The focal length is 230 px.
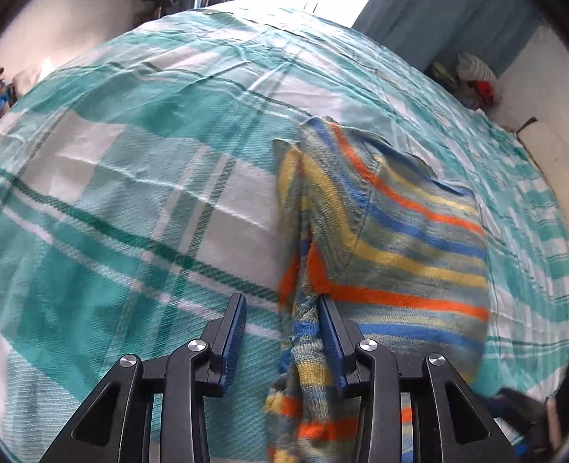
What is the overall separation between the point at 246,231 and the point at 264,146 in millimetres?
72

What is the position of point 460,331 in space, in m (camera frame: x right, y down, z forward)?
(0.120, 0.066, 0.115)

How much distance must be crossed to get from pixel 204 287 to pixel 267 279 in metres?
0.033

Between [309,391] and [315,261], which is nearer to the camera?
[309,391]

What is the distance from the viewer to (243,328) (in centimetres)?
10.2

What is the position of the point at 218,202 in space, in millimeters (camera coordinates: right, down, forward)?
(-38, -17, 131)

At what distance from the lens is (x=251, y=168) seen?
0.150 m

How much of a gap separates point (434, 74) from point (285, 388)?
2303 mm

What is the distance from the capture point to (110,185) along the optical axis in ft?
0.376

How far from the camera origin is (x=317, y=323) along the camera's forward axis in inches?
4.09

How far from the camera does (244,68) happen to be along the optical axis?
0.220 metres

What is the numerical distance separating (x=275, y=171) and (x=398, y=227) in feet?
0.303

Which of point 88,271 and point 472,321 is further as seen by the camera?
point 472,321

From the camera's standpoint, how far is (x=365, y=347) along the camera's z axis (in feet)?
0.242

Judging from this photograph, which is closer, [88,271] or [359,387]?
[359,387]

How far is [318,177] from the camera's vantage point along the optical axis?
0.459 ft

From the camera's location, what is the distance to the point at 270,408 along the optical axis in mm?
85

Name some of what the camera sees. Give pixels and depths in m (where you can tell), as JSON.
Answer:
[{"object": "bed", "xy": [128, 171], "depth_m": 0.123}, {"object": "striped knit garment", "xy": [392, 232], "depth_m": 0.144}, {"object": "blue-grey curtain", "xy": [453, 22]}]
